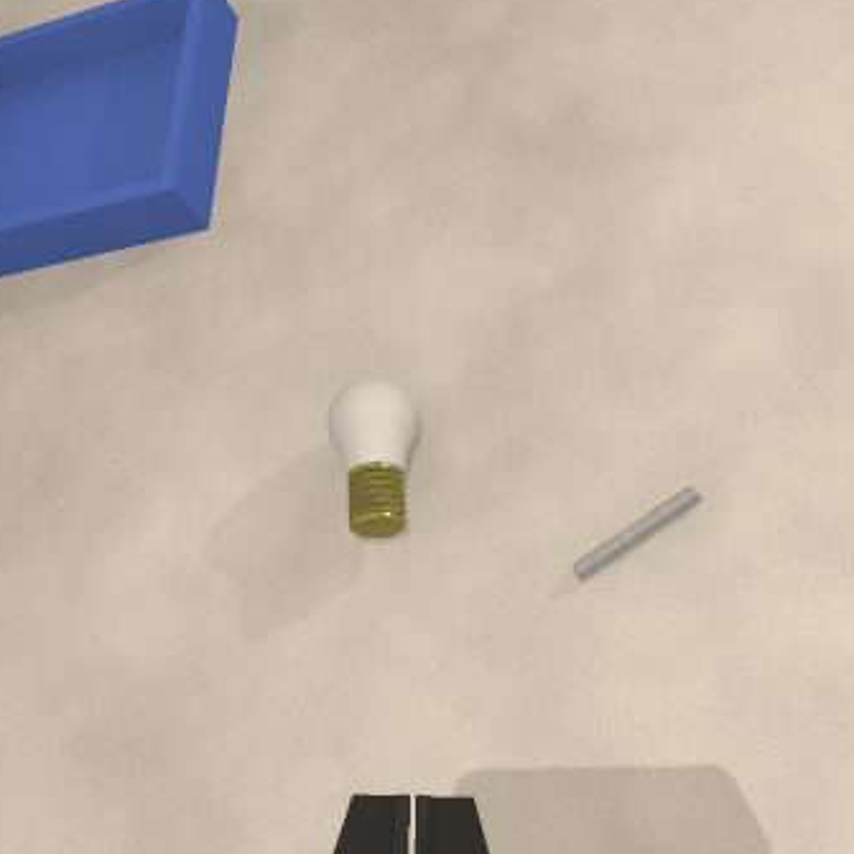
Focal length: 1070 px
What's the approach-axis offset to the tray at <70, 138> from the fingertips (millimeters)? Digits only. 260
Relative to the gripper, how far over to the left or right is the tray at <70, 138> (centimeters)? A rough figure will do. left 12
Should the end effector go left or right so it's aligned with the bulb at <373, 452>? left
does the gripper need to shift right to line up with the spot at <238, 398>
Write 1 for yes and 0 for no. 0
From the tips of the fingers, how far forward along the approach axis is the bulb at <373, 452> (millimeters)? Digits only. 124
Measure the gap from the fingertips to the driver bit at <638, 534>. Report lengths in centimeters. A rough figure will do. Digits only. 12
